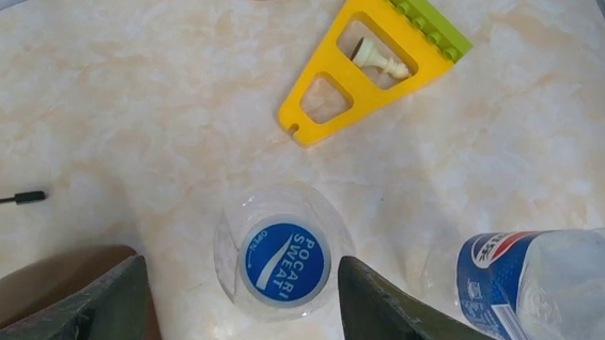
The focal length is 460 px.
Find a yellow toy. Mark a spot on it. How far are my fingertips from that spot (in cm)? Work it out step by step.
Where the fingertips would meet: at (242, 262), depth ≈ 14.9 cm
Yellow toy: at (385, 3), depth ≈ 35.0 cm
Ahead = object depth - fingertip depth = 35.0 - 14.9 = 20.1 cm
Right of the fingertips ≈ 10.3 cm
Down from the fingertips ≈ -16.9 cm
Straight-line distance = √(ahead² + right² + down²) = √(20.1² + 10.3² + (-16.9)²) = 28.2 cm
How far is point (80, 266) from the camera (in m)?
0.299
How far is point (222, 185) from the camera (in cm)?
36.2
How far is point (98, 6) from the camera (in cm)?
38.1
